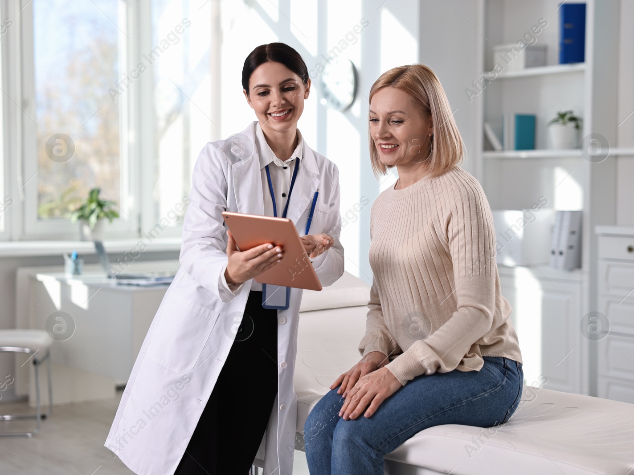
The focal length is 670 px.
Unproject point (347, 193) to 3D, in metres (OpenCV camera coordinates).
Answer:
(0.18, -0.26, 3.92)

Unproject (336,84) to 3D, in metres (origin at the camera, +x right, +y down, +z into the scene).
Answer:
(0.12, -0.90, 3.92)

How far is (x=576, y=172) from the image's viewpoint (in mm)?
3560

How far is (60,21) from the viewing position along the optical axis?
3.96 m

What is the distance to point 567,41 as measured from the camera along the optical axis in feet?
11.0

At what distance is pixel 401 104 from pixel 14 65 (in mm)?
3071

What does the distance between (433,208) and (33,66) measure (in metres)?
3.21

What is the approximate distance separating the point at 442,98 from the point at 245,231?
21.9 inches

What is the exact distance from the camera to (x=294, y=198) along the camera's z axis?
1649mm

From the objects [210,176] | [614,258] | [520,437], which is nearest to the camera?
[520,437]

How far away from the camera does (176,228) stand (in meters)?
4.58

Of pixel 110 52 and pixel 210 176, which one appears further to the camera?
pixel 110 52

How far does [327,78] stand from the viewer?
3968mm

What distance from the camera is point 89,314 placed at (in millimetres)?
3330

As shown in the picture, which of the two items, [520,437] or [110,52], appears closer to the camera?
[520,437]

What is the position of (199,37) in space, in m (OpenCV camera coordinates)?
(-0.80, -1.37, 4.57)

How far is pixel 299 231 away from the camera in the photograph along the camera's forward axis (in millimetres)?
1672

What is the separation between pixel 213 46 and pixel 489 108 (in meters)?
2.02

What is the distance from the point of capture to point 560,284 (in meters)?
3.28

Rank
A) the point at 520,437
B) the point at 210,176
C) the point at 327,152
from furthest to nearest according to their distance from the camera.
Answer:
the point at 327,152 > the point at 210,176 > the point at 520,437

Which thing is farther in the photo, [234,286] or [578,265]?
[578,265]

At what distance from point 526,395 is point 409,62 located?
7.21 ft

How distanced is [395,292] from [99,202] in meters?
2.79
